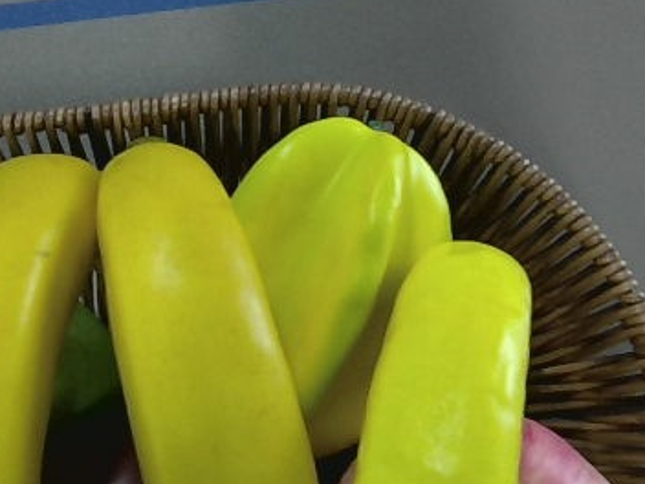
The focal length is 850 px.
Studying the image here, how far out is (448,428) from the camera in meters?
0.183

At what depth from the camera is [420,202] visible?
239mm

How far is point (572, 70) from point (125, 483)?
0.212 meters

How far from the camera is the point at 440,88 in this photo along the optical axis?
31.0cm

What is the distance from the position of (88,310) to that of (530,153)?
16.5 centimetres

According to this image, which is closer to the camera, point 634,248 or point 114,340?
point 114,340

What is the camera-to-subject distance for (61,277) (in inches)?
7.80

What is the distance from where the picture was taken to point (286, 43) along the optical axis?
30.9 cm

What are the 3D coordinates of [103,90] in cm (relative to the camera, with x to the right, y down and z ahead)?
(-8.0, -5.5, 30.2)

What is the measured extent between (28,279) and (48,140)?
0.084 m

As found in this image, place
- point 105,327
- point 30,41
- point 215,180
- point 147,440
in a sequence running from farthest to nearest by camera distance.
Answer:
point 30,41 > point 105,327 > point 215,180 > point 147,440

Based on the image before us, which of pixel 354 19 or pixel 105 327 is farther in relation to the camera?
pixel 354 19

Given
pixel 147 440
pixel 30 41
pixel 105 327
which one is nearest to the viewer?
pixel 147 440

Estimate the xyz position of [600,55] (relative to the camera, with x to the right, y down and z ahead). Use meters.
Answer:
(0.102, -0.068, 0.316)

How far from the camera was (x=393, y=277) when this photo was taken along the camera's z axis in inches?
8.98

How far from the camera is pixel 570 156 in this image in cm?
30.9

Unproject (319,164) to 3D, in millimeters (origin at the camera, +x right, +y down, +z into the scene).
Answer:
(-1, -22, 235)

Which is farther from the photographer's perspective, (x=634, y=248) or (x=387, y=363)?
(x=634, y=248)

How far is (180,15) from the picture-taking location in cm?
30.8

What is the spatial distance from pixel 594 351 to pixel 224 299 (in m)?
0.134

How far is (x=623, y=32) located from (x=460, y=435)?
7.78 inches

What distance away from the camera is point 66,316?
20.2cm

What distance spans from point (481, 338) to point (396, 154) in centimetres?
6.4
